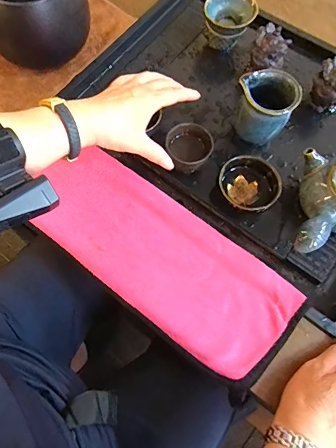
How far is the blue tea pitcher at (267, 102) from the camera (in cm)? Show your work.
Endpoints: (266, 68), (266, 144)
Actual span ≈ 9.9 cm
Span in pixels = 144 − 68 = 76 px
Focal length ≈ 360 px
Depth = focal length × actual span / span in pixels = 360 × 9.9 / 76 = 46.9 cm
